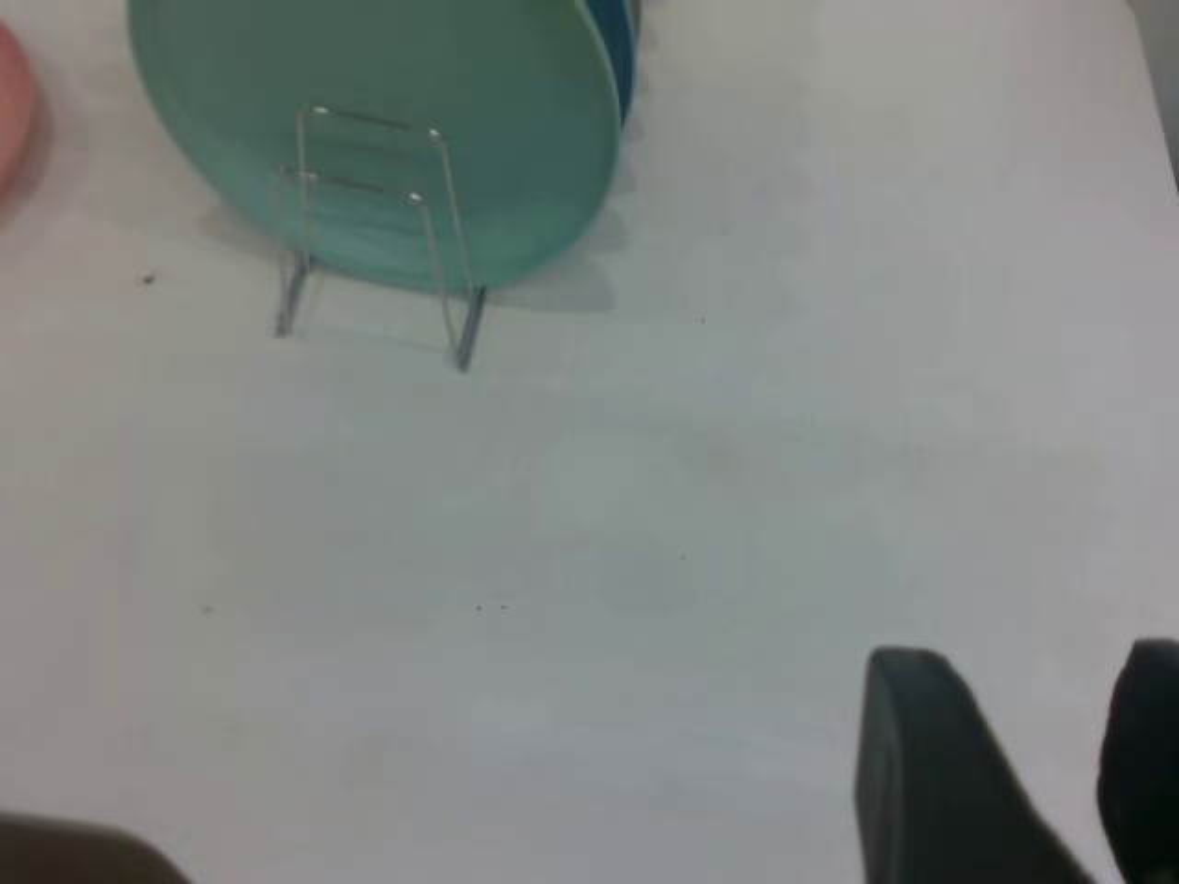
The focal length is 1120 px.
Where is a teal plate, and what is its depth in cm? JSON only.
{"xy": [509, 78], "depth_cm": 44.1}
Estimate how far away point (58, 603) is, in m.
0.44
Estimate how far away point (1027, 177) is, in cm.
60.6
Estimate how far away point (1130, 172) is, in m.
0.61
